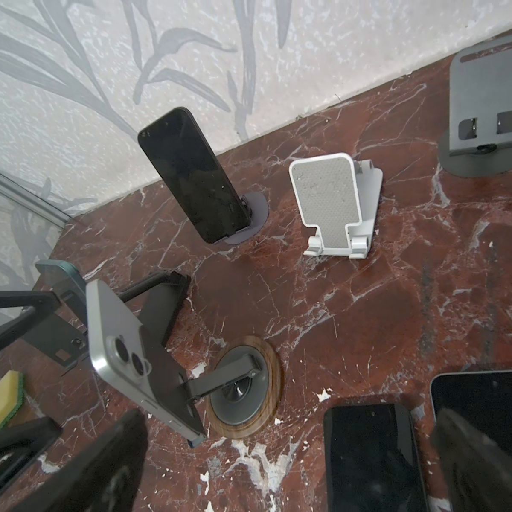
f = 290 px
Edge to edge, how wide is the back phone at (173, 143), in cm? 7.1 cm
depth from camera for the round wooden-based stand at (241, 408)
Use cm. 28.1 cm
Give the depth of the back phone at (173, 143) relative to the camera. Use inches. 12.7 in
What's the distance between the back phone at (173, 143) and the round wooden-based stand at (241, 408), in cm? 27.3 cm
